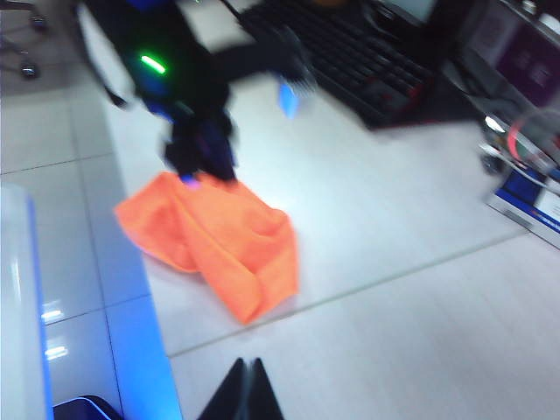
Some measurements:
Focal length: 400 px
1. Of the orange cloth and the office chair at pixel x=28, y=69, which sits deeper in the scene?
In terms of distance to the camera, between the orange cloth and the office chair at pixel x=28, y=69 the larger belongs to the office chair.
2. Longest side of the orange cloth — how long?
The real-world length of the orange cloth comes to approximately 0.221 metres.
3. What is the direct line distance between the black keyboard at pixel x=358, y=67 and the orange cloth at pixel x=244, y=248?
The orange cloth at pixel x=244, y=248 lies at a distance from the black keyboard at pixel x=358, y=67 of about 0.386 metres.
